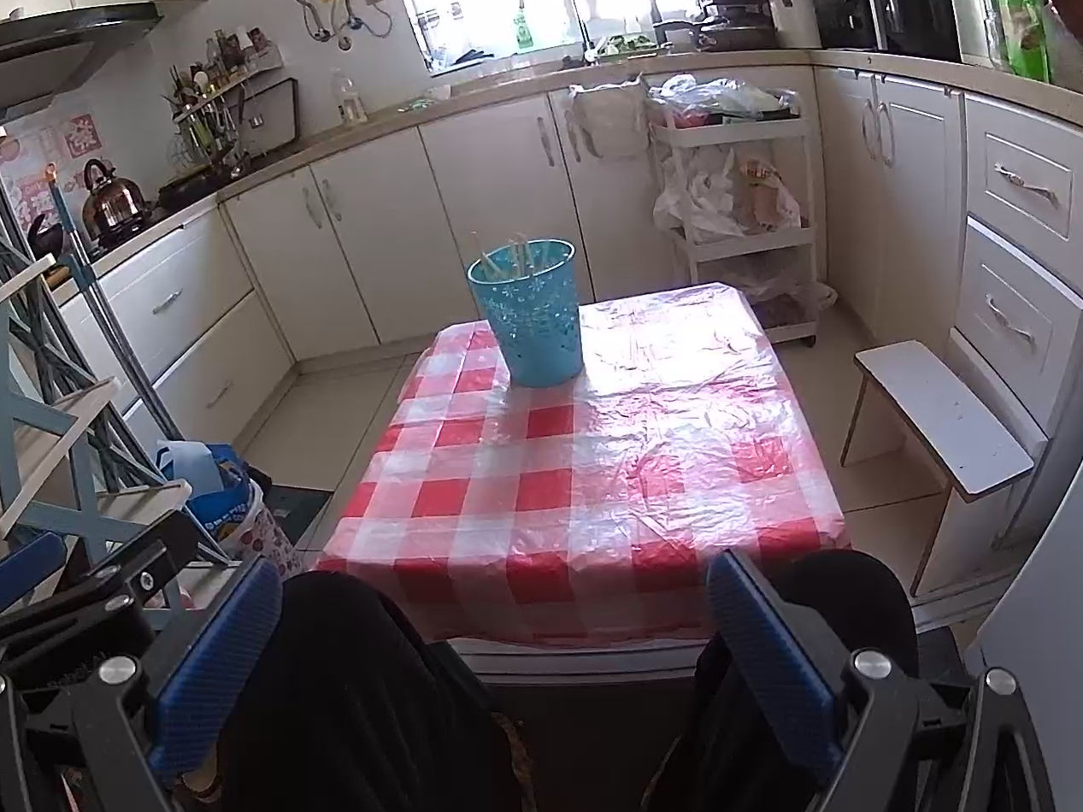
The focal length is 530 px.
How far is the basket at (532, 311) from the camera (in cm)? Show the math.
Actual size: about 11.4 cm
Edge pixels: (486, 317), (578, 310)
Apparent size = sqrt((578 - 486)^2 + (317 - 310)^2) = 92 px
Distance = focal length * actual size / apparent size = 530 * 11.4 / 92 = 65.7 cm
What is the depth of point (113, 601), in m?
0.094
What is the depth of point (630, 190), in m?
1.337
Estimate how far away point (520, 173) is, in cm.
137.0
